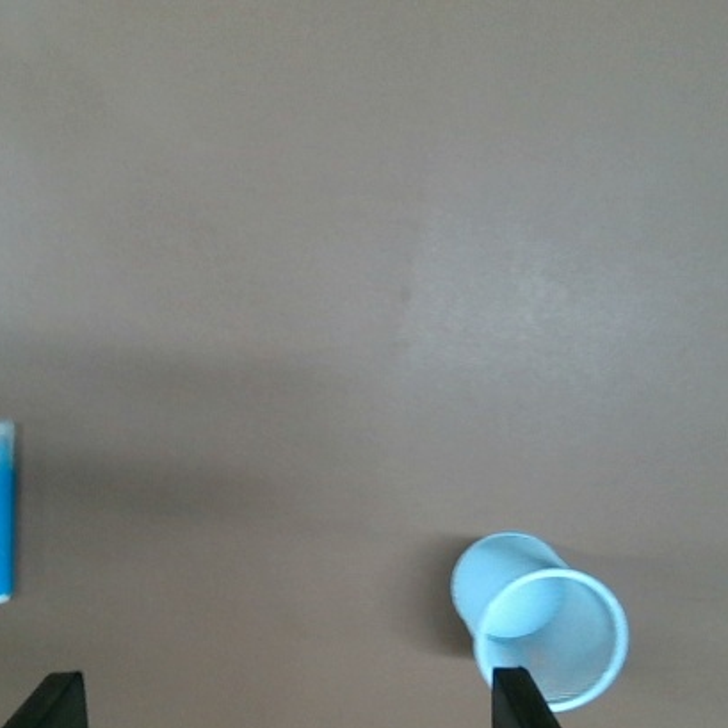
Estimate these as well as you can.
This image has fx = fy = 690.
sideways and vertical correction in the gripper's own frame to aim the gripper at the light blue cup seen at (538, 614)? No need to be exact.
It's 0.16m to the right and 0.11m down in the gripper's frame.
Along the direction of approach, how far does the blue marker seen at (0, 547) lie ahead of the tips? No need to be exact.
About 0.33m, forward only.
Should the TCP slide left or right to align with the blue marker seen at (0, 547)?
It's left for the blue marker seen at (0, 547).
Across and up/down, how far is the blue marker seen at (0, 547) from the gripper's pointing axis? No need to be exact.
In the gripper's frame, pointing the fingers straight at the blue marker seen at (0, 547) calls for a shift of 0.23m to the left and 0.06m down.
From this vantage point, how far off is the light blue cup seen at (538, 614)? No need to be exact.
0.50m from the camera.
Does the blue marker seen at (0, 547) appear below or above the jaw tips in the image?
The blue marker seen at (0, 547) appears above the jaw tips in the image.
